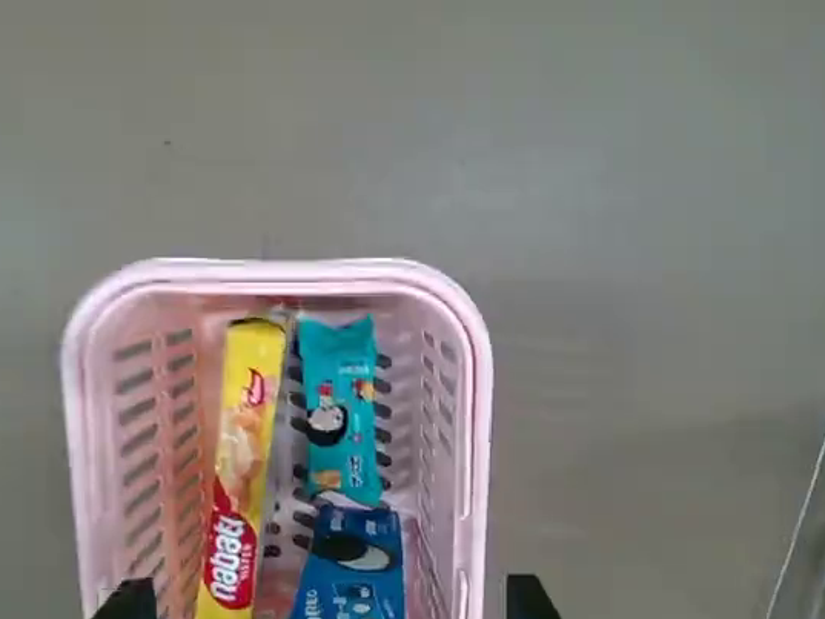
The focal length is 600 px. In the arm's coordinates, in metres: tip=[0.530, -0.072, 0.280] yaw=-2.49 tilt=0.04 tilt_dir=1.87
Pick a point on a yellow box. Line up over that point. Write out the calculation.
Yellow box: at (240, 499)
Where the gripper would land: (362, 398)
Offset right in the picture ≈ -0.069 m
Offset up in the picture ≈ -0.048 m
Picture right, in the arm's axes = (cos(yaw), sin(yaw)) = (cos(-2.49), sin(-2.49)) = (-0.795, -0.606)
Picture up, in the arm's axes = (-sin(yaw), cos(yaw)) = (0.606, -0.795)
Move = offset right × picture right + offset up × picture up = -0.069 × (-0.795, -0.606) + (-0.048) × (0.606, -0.795) = (0.026, 0.080) m
Goal = tip + move = (0.530, -0.072) + (0.026, 0.080) = (0.556, 0.008) m
Length of the move = √(0.026² + 0.080²) = 0.084 m
Lined up before moving (within 0.02 m)? 0.084 ≥ 0.02, so no
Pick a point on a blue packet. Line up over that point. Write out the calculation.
Blue packet: at (341, 618)
Where the gripper would land: (362, 398)
Offset right in the picture ≈ -0.008 m
Offset up in the picture ≈ -0.093 m
Picture right, in the arm's axes = (cos(yaw), sin(yaw)) = (cos(-2.49), sin(-2.49)) = (-0.795, -0.606)
Picture up, in the arm's axes = (-sin(yaw), cos(yaw)) = (0.606, -0.795)
Move = offset right × picture right + offset up × picture up = -0.008 × (-0.795, -0.606) + (-0.093) × (0.606, -0.795) = (-0.050, 0.079) m
Goal = tip + move = (0.530, -0.072) + (-0.050, 0.079) = (0.480, 0.007) m
Length of the move = √((-0.050)² + 0.079²) = 0.093 m
Lined up before moving (within 0.02 m)? 0.093 ≥ 0.02, so no
